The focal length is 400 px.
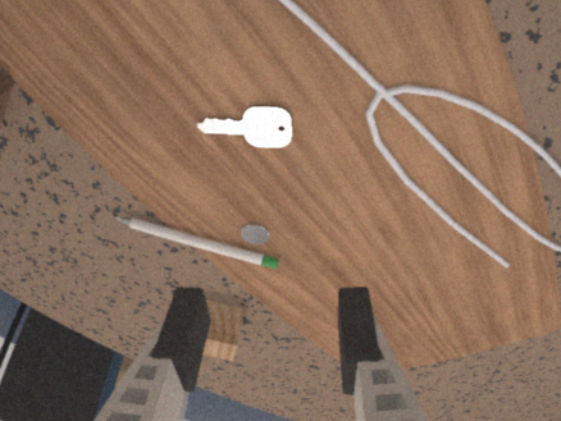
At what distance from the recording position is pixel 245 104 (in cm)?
19.0

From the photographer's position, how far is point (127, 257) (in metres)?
0.300

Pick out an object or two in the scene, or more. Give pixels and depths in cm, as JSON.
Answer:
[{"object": "key", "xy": [255, 126], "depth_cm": 19.4}, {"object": "pen", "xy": [200, 242], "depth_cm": 26.2}, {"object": "coin", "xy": [255, 233], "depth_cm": 25.4}]

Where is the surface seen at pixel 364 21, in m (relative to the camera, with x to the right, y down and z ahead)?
(0.033, -0.079, 0.152)

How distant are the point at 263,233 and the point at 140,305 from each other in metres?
0.173

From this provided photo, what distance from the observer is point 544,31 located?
0.137 m

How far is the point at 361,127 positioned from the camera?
0.625 feet

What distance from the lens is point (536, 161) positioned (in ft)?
0.609

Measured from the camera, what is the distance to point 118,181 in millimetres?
238

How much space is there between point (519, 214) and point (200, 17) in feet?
0.679

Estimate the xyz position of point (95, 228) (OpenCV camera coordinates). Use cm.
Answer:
(-13.8, 1.2, 27.8)

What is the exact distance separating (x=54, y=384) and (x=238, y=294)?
98.74 inches

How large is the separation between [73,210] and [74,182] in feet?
0.101

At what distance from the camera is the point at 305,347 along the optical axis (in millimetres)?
371

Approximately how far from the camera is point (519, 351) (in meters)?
0.344
